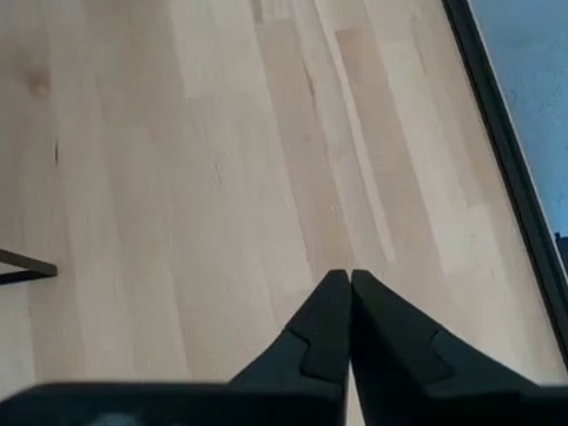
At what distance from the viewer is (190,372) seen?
1.442ft

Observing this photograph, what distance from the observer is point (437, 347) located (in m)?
0.066

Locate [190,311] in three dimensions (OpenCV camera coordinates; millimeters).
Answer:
(-94, 100, 454)

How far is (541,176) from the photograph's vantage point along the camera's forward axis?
1.394 meters

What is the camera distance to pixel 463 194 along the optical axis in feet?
1.647

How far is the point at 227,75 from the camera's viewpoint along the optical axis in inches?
20.50

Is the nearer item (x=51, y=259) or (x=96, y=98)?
(x=51, y=259)

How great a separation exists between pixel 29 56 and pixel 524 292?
0.610 metres

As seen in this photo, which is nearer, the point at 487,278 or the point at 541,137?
the point at 487,278

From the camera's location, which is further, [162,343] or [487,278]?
[487,278]

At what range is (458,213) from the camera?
1.626 feet

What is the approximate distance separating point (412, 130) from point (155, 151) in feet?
0.955

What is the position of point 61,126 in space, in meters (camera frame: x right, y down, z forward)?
(-0.242, -0.094, 0.494)

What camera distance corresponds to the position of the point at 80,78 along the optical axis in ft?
1.671

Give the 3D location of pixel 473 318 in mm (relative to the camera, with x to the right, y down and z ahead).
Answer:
(202, 112, 468)

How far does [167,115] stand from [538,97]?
4.571 ft

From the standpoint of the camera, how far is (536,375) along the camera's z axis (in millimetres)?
457

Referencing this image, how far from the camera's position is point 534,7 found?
155.1 centimetres

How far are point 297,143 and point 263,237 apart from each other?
0.375 ft

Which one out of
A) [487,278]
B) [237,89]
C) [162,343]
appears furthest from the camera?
[237,89]

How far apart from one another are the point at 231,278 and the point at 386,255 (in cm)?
16.7

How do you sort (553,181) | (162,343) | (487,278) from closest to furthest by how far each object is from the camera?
(162,343), (487,278), (553,181)

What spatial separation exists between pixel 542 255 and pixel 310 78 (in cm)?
32.8
